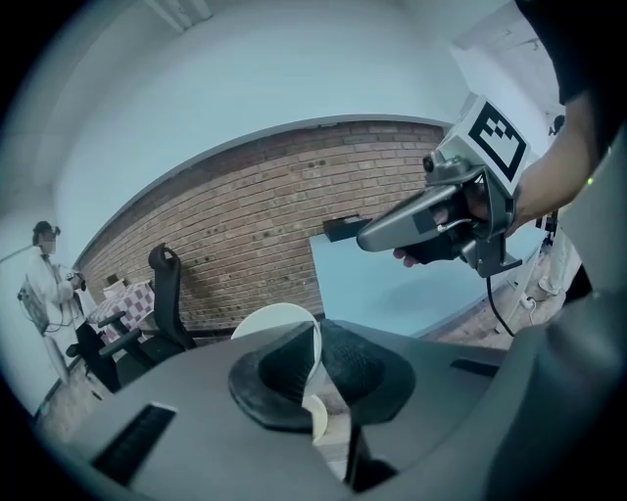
Is the surface at (421, 180) set back farther from the camera than the surface at (274, 145)? Yes.
how far apart the surface at (386, 126) and the surface at (274, 145) 746 millimetres.
From where this photo was taken, how far away is the surface at (386, 126)? 772 millimetres.
What's the depth to the surface at (213, 225)? 888 millimetres.
What is the distance between the camera and the surface at (421, 165)? 872 millimetres.
Estimate how far from the lens the surface at (262, 212) is. 897 millimetres.
Estimate the camera's range to the surface at (294, 246). 985 millimetres.
